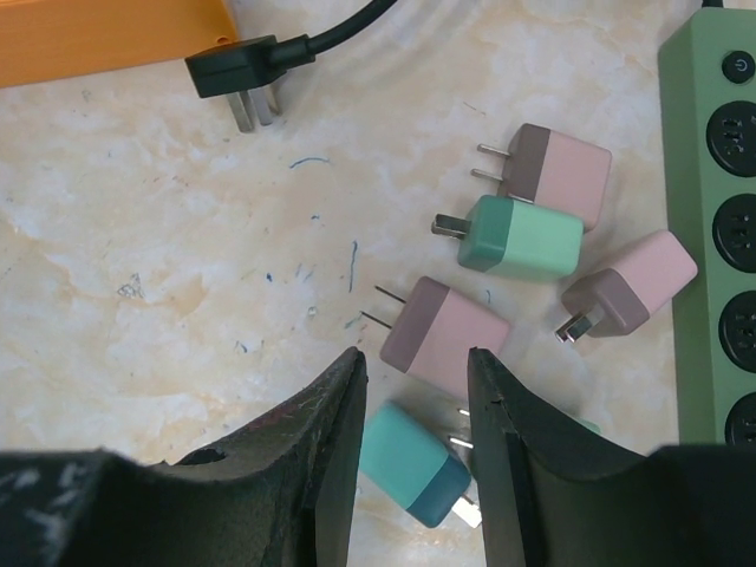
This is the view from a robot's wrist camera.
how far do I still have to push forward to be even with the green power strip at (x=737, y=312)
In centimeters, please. 5.7 cm.
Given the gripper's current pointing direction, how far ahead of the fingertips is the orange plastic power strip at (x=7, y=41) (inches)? 5.0 in.
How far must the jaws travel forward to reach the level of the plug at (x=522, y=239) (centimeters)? 6.9 cm.
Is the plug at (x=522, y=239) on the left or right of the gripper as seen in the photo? Right.
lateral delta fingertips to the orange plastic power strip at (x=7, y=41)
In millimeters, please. Left 169 mm.
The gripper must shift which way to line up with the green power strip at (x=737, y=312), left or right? Right.
